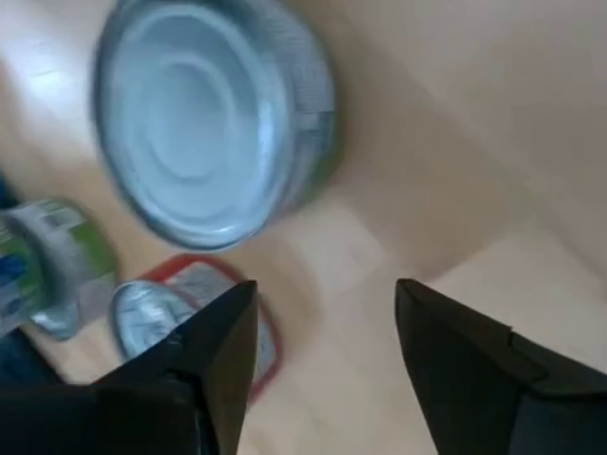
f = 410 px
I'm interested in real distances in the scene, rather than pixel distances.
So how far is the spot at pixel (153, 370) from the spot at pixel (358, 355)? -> approximately 0.138 metres
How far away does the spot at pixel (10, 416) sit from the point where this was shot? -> approximately 0.035 metres
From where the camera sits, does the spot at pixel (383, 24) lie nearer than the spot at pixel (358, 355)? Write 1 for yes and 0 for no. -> 1
